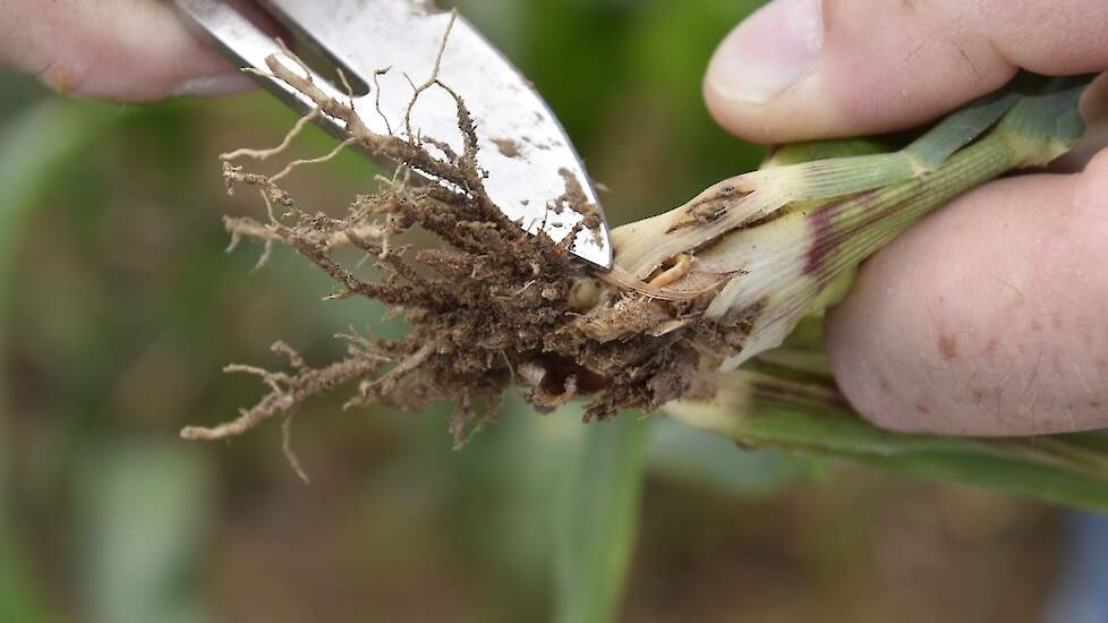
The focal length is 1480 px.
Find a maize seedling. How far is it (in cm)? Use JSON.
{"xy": [651, 287], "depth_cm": 15.5}
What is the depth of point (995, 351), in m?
0.17
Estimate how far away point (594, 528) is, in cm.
20.3
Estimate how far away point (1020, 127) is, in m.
0.17
